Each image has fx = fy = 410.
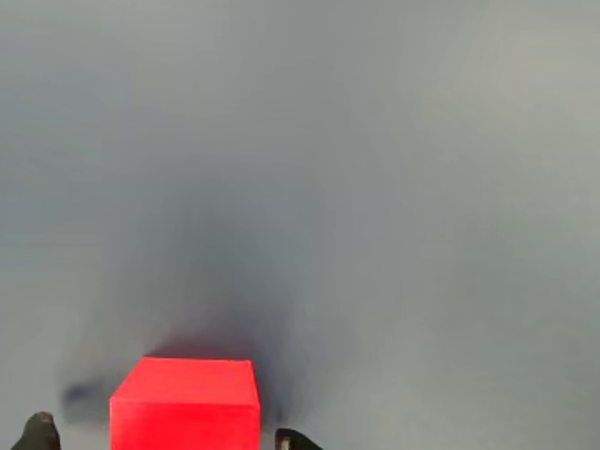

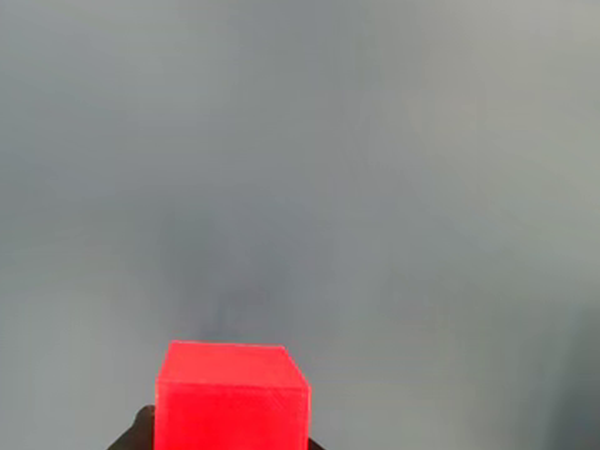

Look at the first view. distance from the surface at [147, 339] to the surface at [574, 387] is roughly 15.4cm
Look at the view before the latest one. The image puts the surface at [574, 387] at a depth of 16.9cm.
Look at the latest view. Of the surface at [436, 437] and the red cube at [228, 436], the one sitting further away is the surface at [436, 437].
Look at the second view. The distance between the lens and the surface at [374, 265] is 18.9cm.
